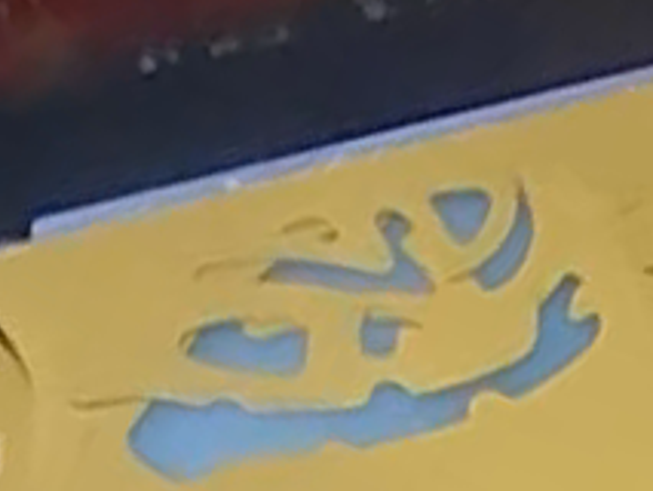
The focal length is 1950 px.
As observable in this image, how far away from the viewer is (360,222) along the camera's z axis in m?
0.747

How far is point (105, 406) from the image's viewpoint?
0.678 m

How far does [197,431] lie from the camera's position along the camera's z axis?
67.0 cm

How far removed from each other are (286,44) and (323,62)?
0.023 meters

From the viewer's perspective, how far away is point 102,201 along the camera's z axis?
0.757m

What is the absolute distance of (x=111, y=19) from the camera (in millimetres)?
926

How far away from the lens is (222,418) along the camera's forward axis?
67.6 centimetres

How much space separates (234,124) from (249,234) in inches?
3.73

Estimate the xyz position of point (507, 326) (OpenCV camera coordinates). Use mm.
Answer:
(63, 29, 695)

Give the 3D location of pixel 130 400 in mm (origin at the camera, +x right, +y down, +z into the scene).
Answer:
(-69, 54, 680)

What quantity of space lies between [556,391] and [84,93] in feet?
0.945

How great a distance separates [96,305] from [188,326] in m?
0.039

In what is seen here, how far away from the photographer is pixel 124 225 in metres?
0.751

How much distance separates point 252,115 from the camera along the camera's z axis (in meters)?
0.835

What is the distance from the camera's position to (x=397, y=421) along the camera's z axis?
0.674 m

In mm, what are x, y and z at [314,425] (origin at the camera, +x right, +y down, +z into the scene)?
(-4, 62, 676)
